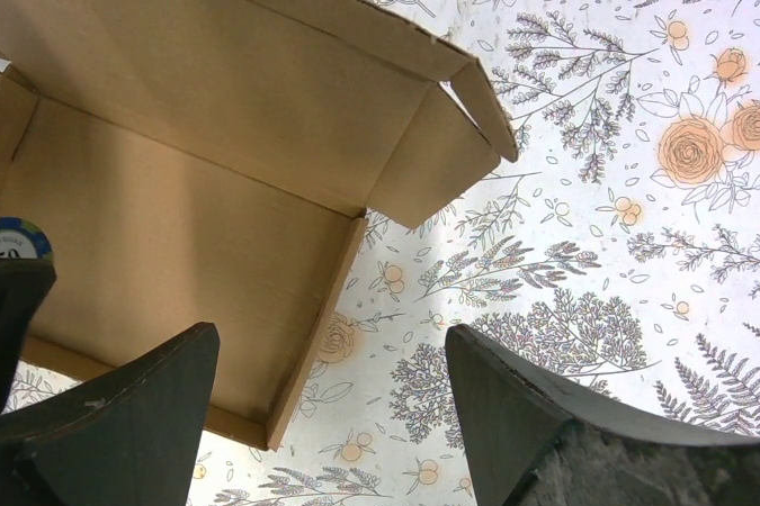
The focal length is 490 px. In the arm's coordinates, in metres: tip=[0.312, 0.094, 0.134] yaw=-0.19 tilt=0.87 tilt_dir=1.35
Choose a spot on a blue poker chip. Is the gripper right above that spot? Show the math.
Blue poker chip: pixel (8, 238)
Where the gripper would land: (327, 309)
Gap right in the image ≈ -0.148 m
Gap up in the image ≈ 0.037 m
Image right, in the arm's axes = (cos(yaw), sin(yaw)) = (cos(-0.19), sin(-0.19)) = (0.982, -0.189)
Image up, in the arm's axes = (-sin(yaw), cos(yaw)) = (0.189, 0.982)
Move = gap right · image right + gap up · image up = -0.148 · (0.982, -0.189) + 0.037 · (0.189, 0.982) = (-0.138, 0.064) m
Target = tip + move = (0.312, 0.094) + (-0.138, 0.064) = (0.174, 0.158) m
Length of the move = √((-0.138)² + 0.064²) = 0.152 m
Lined up (within 0.02 m)? 0.152 ≥ 0.02, so no
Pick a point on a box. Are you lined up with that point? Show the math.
Box: pixel (197, 129)
Where the gripper would land: (327, 309)
Gap right in the image ≈ -0.059 m
Gap up in the image ≈ 0.086 m
Image right, in the arm's axes = (cos(yaw), sin(yaw)) = (cos(-0.19), sin(-0.19)) = (0.982, -0.189)
Image up, in the arm's axes = (-sin(yaw), cos(yaw)) = (0.189, 0.982)
Move = gap right · image right + gap up · image up = -0.059 · (0.982, -0.189) + 0.086 · (0.189, 0.982) = (-0.042, 0.096) m
Target = tip + move = (0.312, 0.094) + (-0.042, 0.096) = (0.270, 0.190) m
Length of the move = √((-0.042)² + 0.096²) = 0.105 m
Lined up (within 0.02 m)? 0.105 ≥ 0.02, so no
